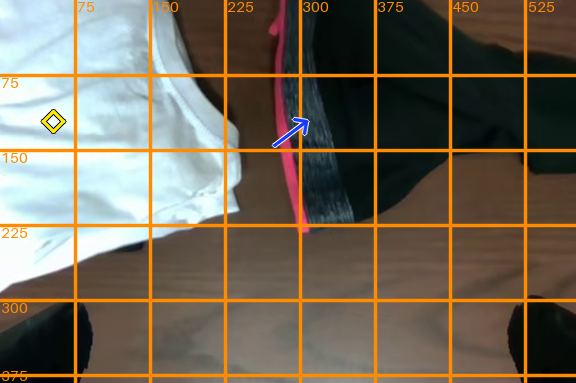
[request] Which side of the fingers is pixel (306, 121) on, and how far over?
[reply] right: 0.4 centimetres
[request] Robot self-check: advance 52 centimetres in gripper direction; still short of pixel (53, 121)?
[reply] no
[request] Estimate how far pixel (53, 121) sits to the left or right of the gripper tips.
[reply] left: 16.8 centimetres
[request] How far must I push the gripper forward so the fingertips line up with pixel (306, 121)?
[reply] roughly 27.0 centimetres
